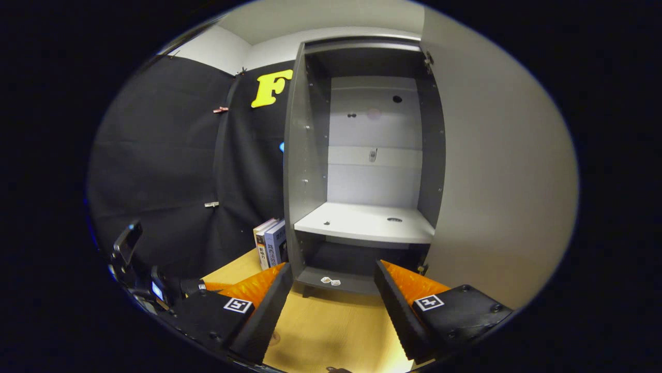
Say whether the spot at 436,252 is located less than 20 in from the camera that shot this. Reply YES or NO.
YES
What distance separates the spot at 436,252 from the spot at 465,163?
9.0 in
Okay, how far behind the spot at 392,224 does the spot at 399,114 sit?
4.2 in
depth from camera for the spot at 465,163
8.8 in
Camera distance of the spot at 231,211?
33.0 in
